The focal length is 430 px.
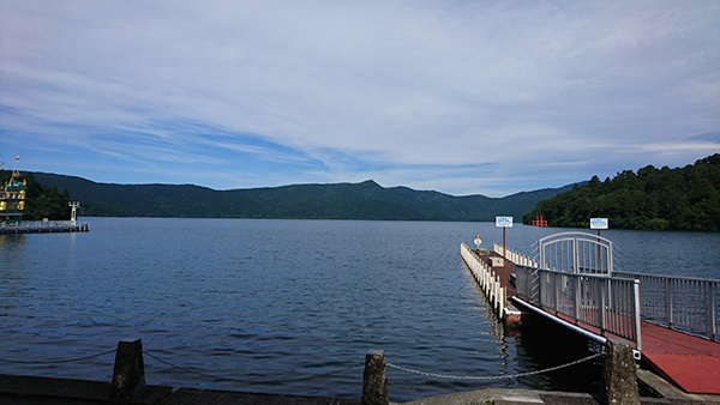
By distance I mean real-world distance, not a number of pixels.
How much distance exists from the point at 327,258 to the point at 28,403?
4407cm

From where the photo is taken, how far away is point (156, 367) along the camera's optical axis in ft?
40.4

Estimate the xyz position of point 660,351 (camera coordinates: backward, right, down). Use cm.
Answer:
(-891, 627, 312)

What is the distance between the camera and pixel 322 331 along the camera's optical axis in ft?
55.7

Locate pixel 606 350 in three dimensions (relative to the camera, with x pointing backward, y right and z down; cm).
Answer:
(-665, 384, 231)

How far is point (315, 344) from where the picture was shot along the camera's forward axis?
15.0 metres

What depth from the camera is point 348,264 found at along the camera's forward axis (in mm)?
44219

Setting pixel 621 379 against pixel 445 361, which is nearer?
pixel 621 379

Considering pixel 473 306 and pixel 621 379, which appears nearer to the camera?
pixel 621 379

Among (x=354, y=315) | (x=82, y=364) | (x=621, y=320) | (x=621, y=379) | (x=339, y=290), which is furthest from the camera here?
(x=339, y=290)

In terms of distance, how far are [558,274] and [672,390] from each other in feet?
20.8

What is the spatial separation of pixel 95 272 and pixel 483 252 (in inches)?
1447

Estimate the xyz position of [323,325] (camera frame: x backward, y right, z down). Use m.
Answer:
(-17.95, -1.54, 5.17)

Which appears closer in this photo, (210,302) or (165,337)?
(165,337)

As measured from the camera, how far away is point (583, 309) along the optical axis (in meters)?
12.2

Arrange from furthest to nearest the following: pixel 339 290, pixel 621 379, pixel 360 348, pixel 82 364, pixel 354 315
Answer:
pixel 339 290, pixel 354 315, pixel 360 348, pixel 82 364, pixel 621 379

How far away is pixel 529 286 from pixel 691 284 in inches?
236

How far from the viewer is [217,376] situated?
11.5 m

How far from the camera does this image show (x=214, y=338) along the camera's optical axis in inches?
614

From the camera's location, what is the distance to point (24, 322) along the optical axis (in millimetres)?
17578

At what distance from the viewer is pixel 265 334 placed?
16219 mm

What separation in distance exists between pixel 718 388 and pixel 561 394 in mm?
2698

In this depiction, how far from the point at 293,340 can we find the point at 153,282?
18.6 metres
